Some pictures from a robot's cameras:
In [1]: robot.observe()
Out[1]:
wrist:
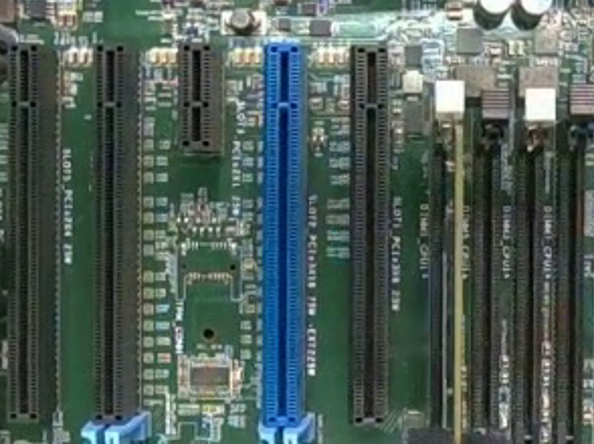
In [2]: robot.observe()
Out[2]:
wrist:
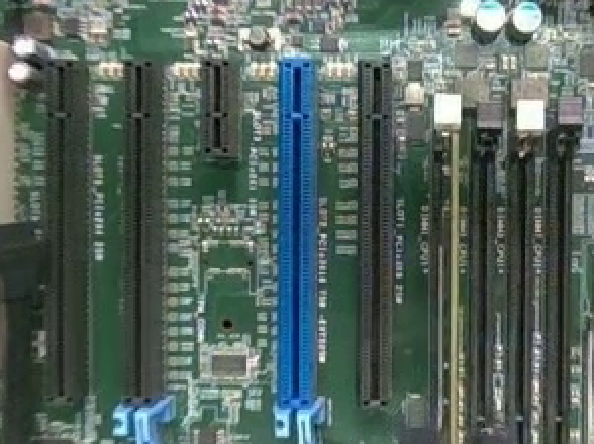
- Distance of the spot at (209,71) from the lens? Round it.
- 21 centimetres
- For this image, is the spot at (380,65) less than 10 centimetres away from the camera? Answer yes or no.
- no
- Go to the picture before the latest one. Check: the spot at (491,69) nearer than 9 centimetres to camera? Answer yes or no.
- no
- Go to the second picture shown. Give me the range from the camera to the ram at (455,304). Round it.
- 21 centimetres
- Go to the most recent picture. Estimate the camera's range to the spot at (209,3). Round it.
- 22 centimetres
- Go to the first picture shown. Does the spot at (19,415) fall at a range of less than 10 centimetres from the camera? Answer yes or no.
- no
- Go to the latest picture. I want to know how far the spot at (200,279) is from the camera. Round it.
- 22 centimetres
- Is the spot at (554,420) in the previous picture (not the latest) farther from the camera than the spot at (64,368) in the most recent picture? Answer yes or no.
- no
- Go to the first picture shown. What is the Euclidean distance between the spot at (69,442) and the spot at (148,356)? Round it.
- 3 centimetres
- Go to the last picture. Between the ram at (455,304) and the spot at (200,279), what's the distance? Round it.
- 7 centimetres
